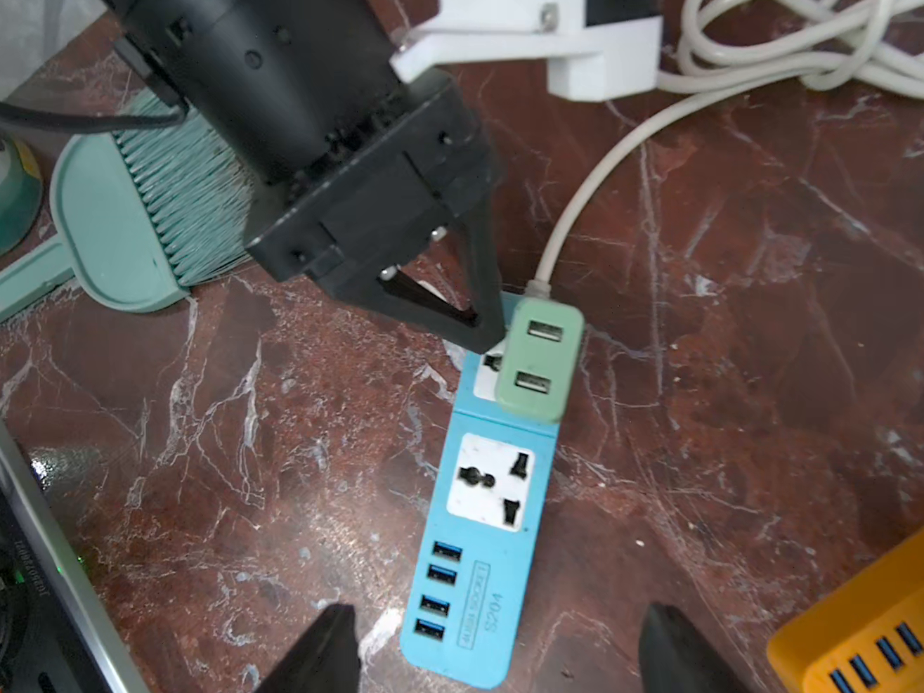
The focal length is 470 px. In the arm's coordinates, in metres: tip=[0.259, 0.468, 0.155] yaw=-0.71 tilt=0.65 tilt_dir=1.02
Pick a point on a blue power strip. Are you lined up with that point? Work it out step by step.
Blue power strip: at (489, 514)
Spot straight below the gripper: (531, 527)
Error right in the picture ≈ -0.019 m
Error up in the picture ≈ 0.005 m
Picture right, in the arm's axes = (cos(yaw), sin(yaw)) = (cos(-0.71), sin(-0.71)) = (0.758, -0.652)
Picture up, in the arm's axes = (-sin(yaw), cos(yaw)) = (0.652, 0.758)
Move = error right × picture right + error up × picture up = -0.019 × (0.758, -0.652) + 0.005 × (0.652, 0.758) = (-0.011, 0.016) m
New position = tip + move = (0.259, 0.468) + (-0.011, 0.016) = (0.248, 0.484) m
Length of the move = √((-0.011)² + 0.016²) = 0.019 m
Lined up (within 0.02 m)? 0.019 < 0.02, so yes
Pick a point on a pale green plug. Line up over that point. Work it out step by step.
Pale green plug: at (537, 360)
Spot straight below the gripper: (531, 527)
Error right in the picture ≈ 0.005 m
Error up in the picture ≈ 0.061 m
Picture right, in the arm's axes = (cos(yaw), sin(yaw)) = (cos(-0.71), sin(-0.71)) = (0.758, -0.652)
Picture up, in the arm's axes = (-sin(yaw), cos(yaw)) = (0.652, 0.758)
Move = error right × picture right + error up × picture up = 0.005 × (0.758, -0.652) + 0.061 × (0.652, 0.758) = (0.044, 0.043) m
New position = tip + move = (0.259, 0.468) + (0.044, 0.043) = (0.303, 0.511) m
Length of the move = √(0.044² + 0.043²) = 0.062 m
Lined up to begin with (within 0.02 m)? 0.062 ≥ 0.02, so no
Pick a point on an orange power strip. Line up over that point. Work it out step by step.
Orange power strip: at (899, 623)
Spot straight below the gripper: (531, 527)
Error right in the picture ≈ 0.145 m
Error up in the picture ≈ -0.031 m
Picture right, in the arm's axes = (cos(yaw), sin(yaw)) = (cos(-0.71), sin(-0.71)) = (0.758, -0.652)
Picture up, in the arm's axes = (-sin(yaw), cos(yaw)) = (0.652, 0.758)
Move = error right × picture right + error up × picture up = 0.145 × (0.758, -0.652) + (-0.031) × (0.652, 0.758) = (0.090, -0.118) m
New position = tip + move = (0.259, 0.468) + (0.090, -0.118) = (0.349, 0.350) m
Length of the move = √(0.090² + (-0.118)²) = 0.148 m
Lined up to begin with (within 0.02 m)? 0.148 ≥ 0.02, so no
